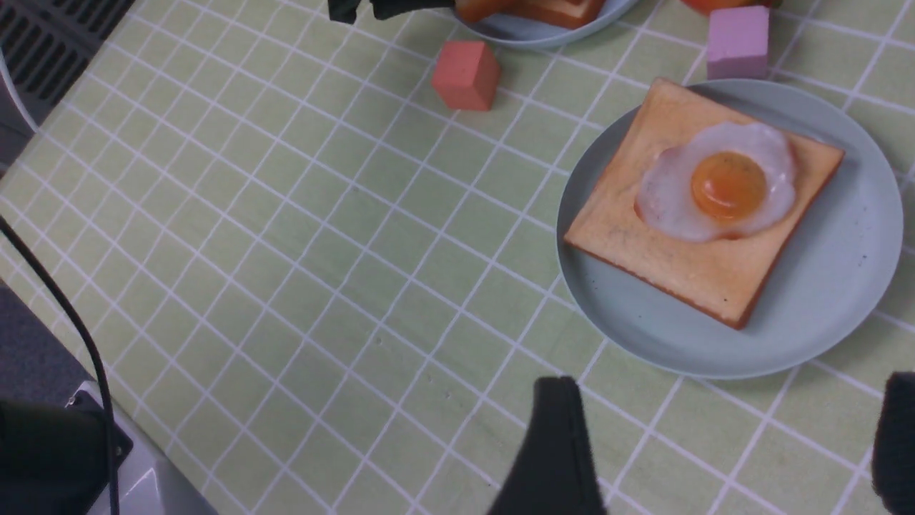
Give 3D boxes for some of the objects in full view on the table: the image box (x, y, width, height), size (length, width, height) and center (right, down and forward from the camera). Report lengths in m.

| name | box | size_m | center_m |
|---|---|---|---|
| gray plate | [557, 79, 346, 300] | [0.182, 0.177, 0.018] | [0.153, -0.018, 0.384] |
| pink block | [707, 6, 62, 73] | [0.037, 0.032, 0.036] | [0.176, -0.127, 0.406] |
| red block | [432, 41, 68, 70] | [0.037, 0.037, 0.035] | [0.009, -0.132, 0.488] |

